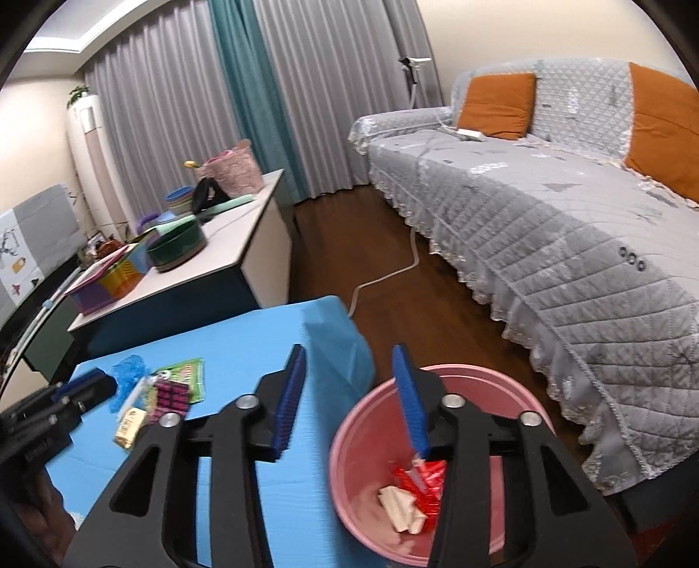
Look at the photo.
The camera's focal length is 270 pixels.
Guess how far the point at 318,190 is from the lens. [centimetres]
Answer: approx. 217.2 centimetres
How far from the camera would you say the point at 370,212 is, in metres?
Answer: approx. 1.640 metres
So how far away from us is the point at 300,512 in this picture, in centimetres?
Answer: approx. 17.9 centimetres
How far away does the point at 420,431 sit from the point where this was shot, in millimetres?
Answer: approx. 71 millimetres
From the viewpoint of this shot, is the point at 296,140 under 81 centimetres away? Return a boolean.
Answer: false
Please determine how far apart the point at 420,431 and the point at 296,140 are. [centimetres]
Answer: approx. 223.3 centimetres
